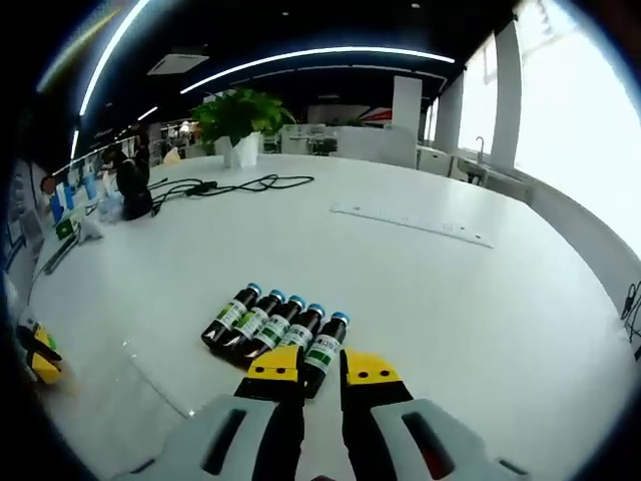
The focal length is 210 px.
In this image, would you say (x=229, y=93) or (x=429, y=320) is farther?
(x=229, y=93)

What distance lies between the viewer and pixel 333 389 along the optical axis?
0.119 metres

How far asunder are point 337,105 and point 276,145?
2.244m

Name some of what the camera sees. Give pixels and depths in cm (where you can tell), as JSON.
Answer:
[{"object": "white table", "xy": [452, 301], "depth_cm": 19.0}, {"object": "potted plant", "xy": [235, 115], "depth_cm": 54.8}, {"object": "clear strip", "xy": [416, 222]}]

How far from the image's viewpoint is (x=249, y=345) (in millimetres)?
129

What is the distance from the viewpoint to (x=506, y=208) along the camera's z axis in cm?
52.2

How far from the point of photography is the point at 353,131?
1.163 m

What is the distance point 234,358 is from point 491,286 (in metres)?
0.285

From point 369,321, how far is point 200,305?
157mm

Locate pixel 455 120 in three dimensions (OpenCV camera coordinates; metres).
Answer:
(2.694, -2.717, 3.365)

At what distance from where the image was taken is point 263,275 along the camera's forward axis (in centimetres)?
21.5

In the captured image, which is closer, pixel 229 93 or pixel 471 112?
pixel 229 93

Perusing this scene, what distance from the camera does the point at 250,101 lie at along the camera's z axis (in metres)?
0.531

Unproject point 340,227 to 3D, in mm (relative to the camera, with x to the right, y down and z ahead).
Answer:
(15, -29, 315)

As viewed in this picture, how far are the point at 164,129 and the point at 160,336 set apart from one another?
679.3cm

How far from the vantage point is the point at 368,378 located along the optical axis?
2.92 inches

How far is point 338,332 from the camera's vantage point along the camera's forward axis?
144 mm

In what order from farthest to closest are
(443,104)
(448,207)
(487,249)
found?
(443,104) > (448,207) > (487,249)
